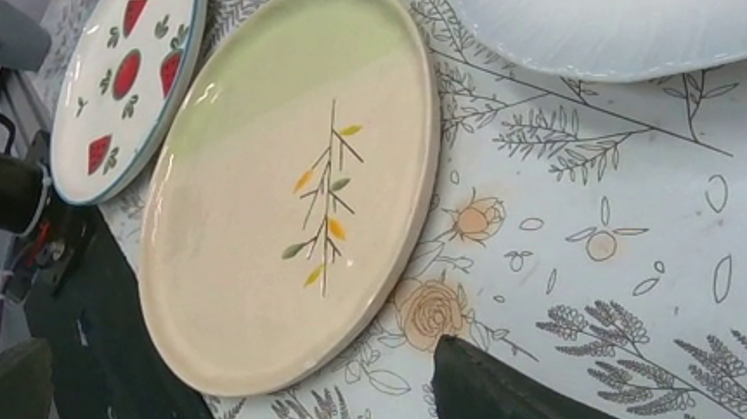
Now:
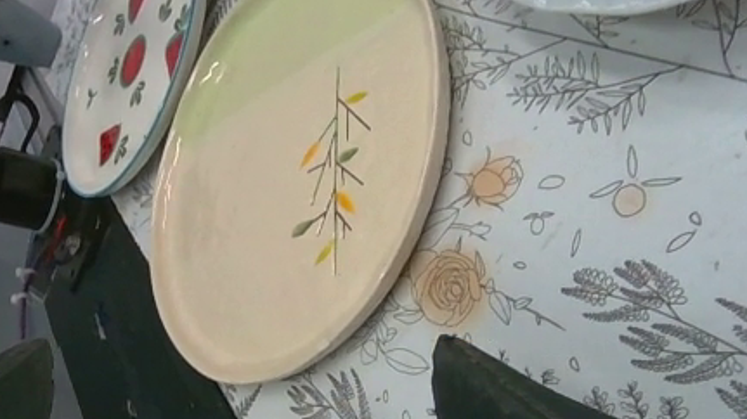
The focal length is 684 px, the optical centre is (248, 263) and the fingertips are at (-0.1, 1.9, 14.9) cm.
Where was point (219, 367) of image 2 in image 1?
[204, 379]
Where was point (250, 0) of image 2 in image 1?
[250, 27]
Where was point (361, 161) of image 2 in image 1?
[353, 191]
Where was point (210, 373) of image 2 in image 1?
[195, 384]
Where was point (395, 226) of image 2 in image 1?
[384, 255]
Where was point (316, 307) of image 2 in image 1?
[303, 326]
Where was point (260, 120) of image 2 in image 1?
[255, 143]
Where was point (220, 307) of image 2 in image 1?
[208, 321]
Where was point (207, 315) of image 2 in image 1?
[194, 328]
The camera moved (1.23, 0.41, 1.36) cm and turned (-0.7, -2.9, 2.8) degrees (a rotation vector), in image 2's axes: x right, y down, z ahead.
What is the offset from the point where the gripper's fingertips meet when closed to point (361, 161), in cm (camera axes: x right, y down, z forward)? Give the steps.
In image 1: (353, 191)
Lens distortion: small
Without the rotation = (353, 191) rotated by (0.7, 2.9, -2.8) degrees = (385, 176)
Shift in x = 385 - 361 = 24 px
Pixels from centre = 385 - 248 = 137 px
Depth = (focal length · move right - pixels from centre · move ahead) / shift = (684 · 1.23 - 137 · 1.36) / 24 = (841.32 - 186.32) / 24 = 655 / 24 = 27.3 cm
Right of the camera = (x - centre x) · depth / focal length = (361 - 248) · 27.3 / 684 = 4.5 cm
Down from the camera = (y - centre y) · depth / focal length = (161 - 263) · 27.3 / 684 = -4.1 cm
From the fingertips = (right, down, depth) - fingertips = (4.5, -4.1, 27.3) - (-0.1, 1.9, 14.9) = (4.6, -6.0, 12.4) cm
Between the fingers? no
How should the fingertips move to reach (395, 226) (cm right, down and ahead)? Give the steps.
In image 1: (384, 255)
Lens distortion: small
Without the rotation = (384, 255) rotated by (0.7, 2.9, -2.8) degrees = (420, 239)
Shift in x = 420 - 395 = 25 px
Pixels from centre = 420 - 248 = 172 px
Depth = (focal length · move right - pixels from centre · move ahead) / shift = (684 · 1.23 - 172 · 1.36) / 25 = (841.32 - 233.92) / 25 = 607.4 / 25 = 24.3 cm
Right of the camera = (x - centre x) · depth / focal length = (395 - 248) · 24.3 / 684 = 5.2 cm
Down from the camera = (y - centre y) · depth / focal length = (226 - 263) · 24.3 / 684 = -1.3 cm
From the fingertips = (right, down, depth) - fingertips = (5.2, -1.3, 24.3) - (-0.1, 1.9, 14.9) = (5.3, -3.2, 9.4) cm
Between the fingers? no
